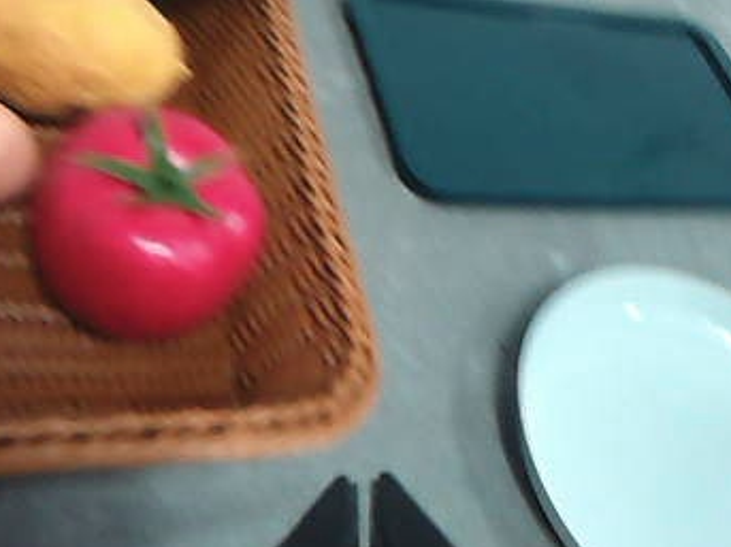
Measure how far the round red tomato is from the gripper's fingertips. Use centimetres. Round it.
=> 21 cm
How far ahead along the tool axis is the brown woven wicker basket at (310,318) from the TCP, in centimetres? Round it.
=> 21 cm
Should you shift left or right to be lined up with the brown woven wicker basket?
=> Left
